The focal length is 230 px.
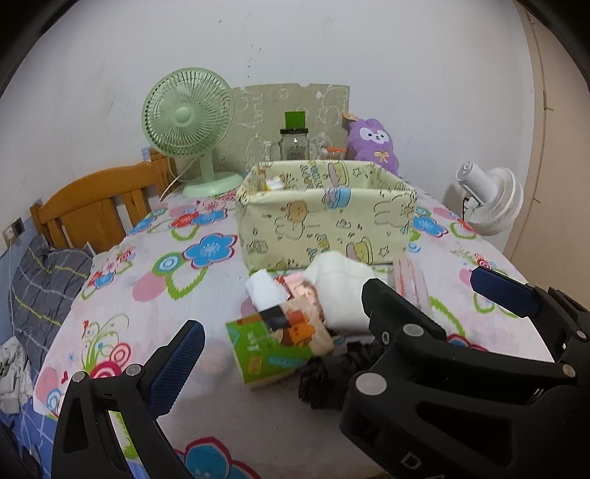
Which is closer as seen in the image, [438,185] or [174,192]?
[174,192]

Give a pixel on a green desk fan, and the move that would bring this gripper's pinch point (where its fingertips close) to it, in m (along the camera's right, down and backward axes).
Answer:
[192, 129], offset (-0.220, -0.304, -0.254)

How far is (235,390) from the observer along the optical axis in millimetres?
150

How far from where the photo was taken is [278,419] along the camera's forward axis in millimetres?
132

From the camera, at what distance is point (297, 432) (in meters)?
0.123

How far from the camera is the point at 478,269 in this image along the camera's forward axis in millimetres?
122

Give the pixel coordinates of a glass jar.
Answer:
[294, 146]

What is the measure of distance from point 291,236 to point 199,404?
0.184 metres

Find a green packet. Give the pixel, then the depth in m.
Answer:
(264, 350), 0.153 m

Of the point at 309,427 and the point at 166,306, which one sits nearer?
the point at 309,427

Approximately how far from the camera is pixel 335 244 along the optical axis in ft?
0.812

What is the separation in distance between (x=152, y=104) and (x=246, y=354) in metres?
0.516

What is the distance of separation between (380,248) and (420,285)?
0.069 m

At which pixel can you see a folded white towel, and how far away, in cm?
[341,291], 18.6 cm

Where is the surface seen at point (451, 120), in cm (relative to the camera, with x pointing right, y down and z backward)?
(58.0, -51.6, -59.0)

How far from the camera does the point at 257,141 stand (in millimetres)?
618

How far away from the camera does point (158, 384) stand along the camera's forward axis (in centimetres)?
6.2

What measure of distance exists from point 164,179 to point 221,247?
0.474 m

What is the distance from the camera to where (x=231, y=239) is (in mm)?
336

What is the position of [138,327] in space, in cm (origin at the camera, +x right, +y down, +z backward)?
(-17.3, 7.6, -19.5)

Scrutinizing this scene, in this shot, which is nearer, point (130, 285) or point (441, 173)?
point (130, 285)

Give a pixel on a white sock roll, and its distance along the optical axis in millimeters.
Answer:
[264,291], 218 millimeters

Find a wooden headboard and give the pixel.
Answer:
(96, 206)
